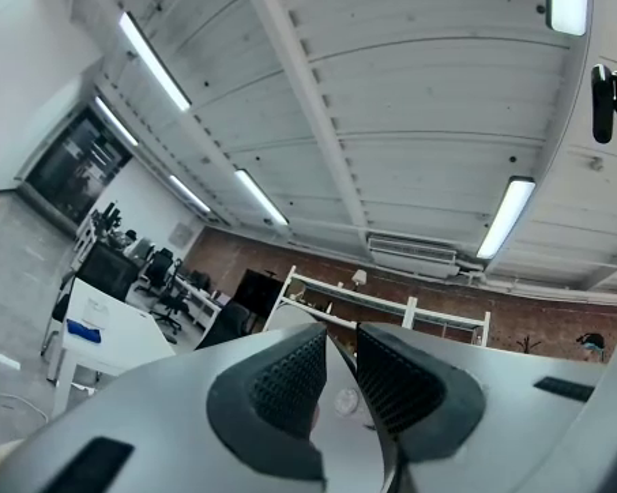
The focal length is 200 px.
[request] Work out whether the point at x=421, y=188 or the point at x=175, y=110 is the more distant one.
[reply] the point at x=175, y=110
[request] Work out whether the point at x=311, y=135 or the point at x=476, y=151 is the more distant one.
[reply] the point at x=311, y=135
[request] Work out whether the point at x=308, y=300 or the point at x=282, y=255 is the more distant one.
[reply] the point at x=282, y=255
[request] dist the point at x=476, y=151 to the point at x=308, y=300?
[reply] approximately 3.32 meters
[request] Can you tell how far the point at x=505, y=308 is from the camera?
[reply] approximately 2.25 meters
